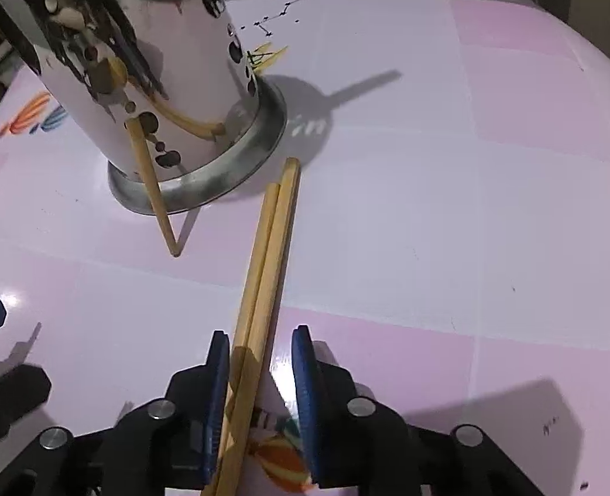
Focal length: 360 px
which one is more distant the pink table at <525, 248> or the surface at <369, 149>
the surface at <369, 149>

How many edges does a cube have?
A cube has 12 edges.

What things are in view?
Chopsticks, a metal container, a tablecloth, black gripper

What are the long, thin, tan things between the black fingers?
A pair of wooden chopsticks

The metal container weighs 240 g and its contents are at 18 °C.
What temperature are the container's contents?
The container's contents are at 18 °C.

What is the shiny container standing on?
Tablecloth

